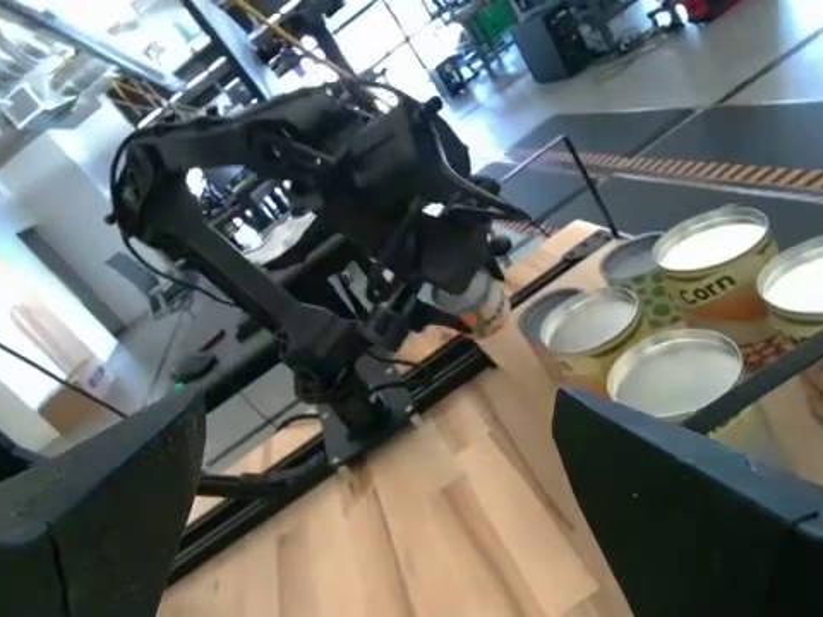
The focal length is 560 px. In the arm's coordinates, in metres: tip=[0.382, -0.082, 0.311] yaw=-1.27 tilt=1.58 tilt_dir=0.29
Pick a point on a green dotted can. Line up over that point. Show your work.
Green dotted can: at (631, 268)
Spot straight below the gripper: below the image
Offset right in the image ≈ 0.163 m
Offset up in the image ≈ 0.360 m
Image right, in the arm's axes = (cos(yaw), sin(yaw)) = (cos(-1.27), sin(-1.27)) = (0.296, -0.955)
Image up, in the arm's axes = (-sin(yaw), cos(yaw)) = (0.955, 0.296)
Move = offset right · image right + offset up · image up = 0.163 · (0.296, -0.955) + 0.360 · (0.955, 0.296) = (0.392, -0.049) m
Goal = tip + move = (0.382, -0.082) + (0.392, -0.049) = (0.774, -0.131) m
Length of the move = √(0.392² + (-0.049)²) = 0.395 m
Already lined up (within 0.02 m)? 0.395 ≥ 0.02, so no
